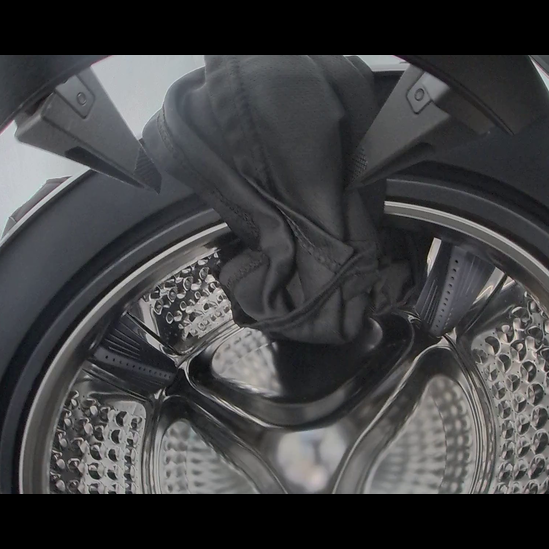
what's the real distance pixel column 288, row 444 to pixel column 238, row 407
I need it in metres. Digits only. 0.084
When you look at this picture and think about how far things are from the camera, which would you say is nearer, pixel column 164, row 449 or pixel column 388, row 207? pixel column 388, row 207
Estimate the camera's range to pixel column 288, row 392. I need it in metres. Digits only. 0.228
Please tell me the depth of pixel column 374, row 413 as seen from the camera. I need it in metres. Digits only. 0.174
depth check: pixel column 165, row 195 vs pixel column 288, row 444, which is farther pixel column 288, row 444
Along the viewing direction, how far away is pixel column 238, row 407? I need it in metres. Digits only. 0.220
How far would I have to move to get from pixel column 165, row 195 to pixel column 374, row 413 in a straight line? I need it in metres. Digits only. 0.296
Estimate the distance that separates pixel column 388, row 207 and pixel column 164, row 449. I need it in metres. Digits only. 0.401
